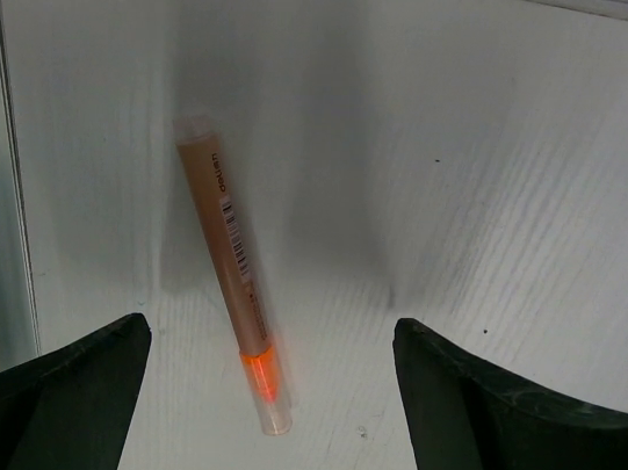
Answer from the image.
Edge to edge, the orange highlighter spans 1 cm.
